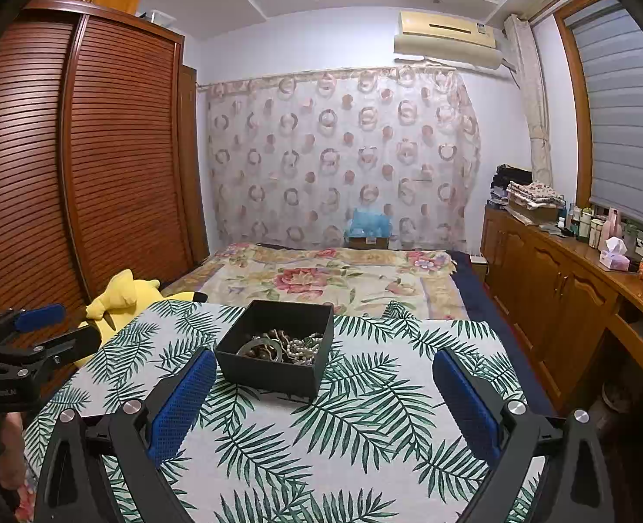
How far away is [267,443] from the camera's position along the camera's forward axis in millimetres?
234

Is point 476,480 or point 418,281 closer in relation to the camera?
point 476,480

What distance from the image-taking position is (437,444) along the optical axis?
0.214 m

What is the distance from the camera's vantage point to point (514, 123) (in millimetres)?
1605

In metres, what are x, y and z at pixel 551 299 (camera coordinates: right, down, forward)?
(1.195, 0.178, 1.002)

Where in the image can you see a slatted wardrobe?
(87, 164)

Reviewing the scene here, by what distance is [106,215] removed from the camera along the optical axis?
831 mm

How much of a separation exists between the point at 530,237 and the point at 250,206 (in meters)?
2.182

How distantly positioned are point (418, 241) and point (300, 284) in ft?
4.251

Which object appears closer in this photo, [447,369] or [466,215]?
[447,369]

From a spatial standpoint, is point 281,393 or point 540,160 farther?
point 540,160

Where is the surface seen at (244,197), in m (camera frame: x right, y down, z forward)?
(-0.687, -0.575, 2.284)

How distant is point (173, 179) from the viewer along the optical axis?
49.58 inches

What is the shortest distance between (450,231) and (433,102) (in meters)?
1.074

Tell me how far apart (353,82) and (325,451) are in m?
2.275

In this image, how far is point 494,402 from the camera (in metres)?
0.063

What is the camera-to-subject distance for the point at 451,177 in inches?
74.31

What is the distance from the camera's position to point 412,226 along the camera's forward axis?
2102 millimetres

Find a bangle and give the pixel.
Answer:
(263, 350)
